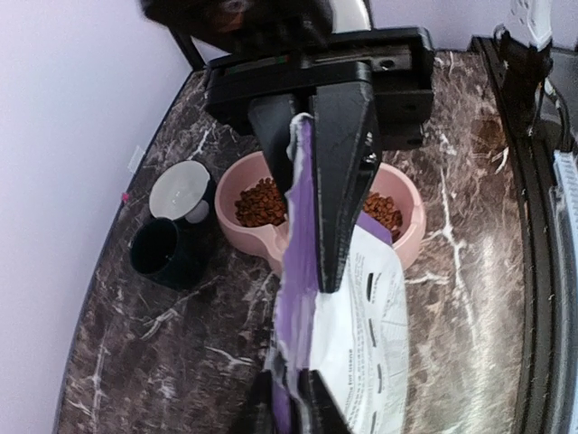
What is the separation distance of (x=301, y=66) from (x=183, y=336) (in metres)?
0.411

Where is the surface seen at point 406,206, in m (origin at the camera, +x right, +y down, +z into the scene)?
(0.159, -0.015, 0.374)

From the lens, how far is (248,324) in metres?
0.398

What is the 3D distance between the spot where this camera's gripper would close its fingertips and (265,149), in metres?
0.084

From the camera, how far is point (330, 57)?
11.4cm

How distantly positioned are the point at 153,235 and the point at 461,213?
43.9 centimetres

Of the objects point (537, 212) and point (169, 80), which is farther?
point (169, 80)

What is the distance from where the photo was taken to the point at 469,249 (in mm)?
352

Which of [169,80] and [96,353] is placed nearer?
[96,353]

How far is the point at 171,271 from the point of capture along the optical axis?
391mm

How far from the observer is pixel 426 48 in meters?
0.097

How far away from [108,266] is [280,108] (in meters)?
0.541

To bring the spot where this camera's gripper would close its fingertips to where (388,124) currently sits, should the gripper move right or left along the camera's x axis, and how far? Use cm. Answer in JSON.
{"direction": "right", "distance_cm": 5.1}

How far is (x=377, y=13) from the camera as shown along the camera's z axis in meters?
0.559

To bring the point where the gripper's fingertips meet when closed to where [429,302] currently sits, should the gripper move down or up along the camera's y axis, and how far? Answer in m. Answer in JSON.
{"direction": "down", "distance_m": 0.048}

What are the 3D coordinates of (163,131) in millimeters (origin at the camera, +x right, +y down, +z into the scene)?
(-270, -199, 658)

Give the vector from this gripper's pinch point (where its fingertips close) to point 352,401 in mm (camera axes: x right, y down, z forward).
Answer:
(30, 29, 29)

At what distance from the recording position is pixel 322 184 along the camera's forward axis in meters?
0.109

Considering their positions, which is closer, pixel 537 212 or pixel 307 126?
pixel 307 126

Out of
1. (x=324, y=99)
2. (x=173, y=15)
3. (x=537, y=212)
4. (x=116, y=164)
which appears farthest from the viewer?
(x=116, y=164)

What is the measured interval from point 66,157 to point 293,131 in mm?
556

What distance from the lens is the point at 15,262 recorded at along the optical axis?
1.274ft

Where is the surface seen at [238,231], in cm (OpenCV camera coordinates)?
(-5.7, 1.6, 41.0)

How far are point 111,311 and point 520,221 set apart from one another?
0.663 meters

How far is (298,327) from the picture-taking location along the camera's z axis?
0.088 meters

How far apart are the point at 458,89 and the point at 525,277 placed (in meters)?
0.351

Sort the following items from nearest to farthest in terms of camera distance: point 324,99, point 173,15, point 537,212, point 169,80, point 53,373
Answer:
point 173,15
point 324,99
point 537,212
point 53,373
point 169,80
